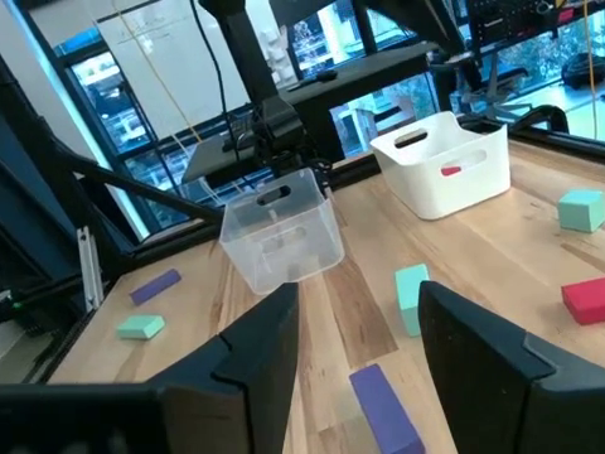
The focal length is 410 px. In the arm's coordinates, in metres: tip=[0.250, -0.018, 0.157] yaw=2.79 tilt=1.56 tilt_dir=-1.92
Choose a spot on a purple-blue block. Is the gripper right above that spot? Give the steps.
Purple-blue block: at (388, 421)
Spot straight below the gripper: below the picture
Gap right in the picture ≈ -0.025 m
Gap up in the picture ≈ 0.105 m
Picture right, in the arm's axes = (cos(yaw), sin(yaw)) = (cos(2.79), sin(2.79)) = (-0.939, 0.344)
Picture up, in the arm's axes = (-sin(yaw), cos(yaw)) = (-0.344, -0.939)
Move = gap right × picture right + gap up × picture up = -0.025 × (-0.939, 0.344) + 0.105 × (-0.344, -0.939) = (-0.013, -0.107) m
Target = tip + move = (0.250, -0.018) + (-0.013, -0.107) = (0.237, -0.125) m
Distance to move = √((-0.013)² + (-0.107)²) = 0.108 m
Lined up (within 0.02 m)? 0.108 ≥ 0.02, so no
